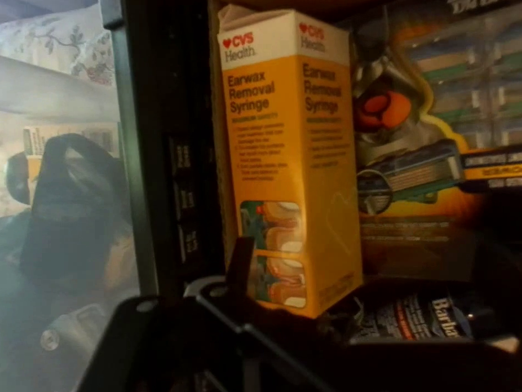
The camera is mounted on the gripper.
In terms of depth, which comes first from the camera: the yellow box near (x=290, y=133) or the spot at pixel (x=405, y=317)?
The yellow box near (x=290, y=133)
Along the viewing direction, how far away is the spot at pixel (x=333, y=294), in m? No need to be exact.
0.18 meters
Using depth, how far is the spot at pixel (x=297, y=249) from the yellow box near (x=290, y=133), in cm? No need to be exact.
5 centimeters
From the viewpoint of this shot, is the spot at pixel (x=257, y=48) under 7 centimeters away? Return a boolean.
False
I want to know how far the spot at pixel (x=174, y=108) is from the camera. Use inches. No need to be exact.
7 inches
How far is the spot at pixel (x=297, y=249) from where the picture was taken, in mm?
175 millimeters
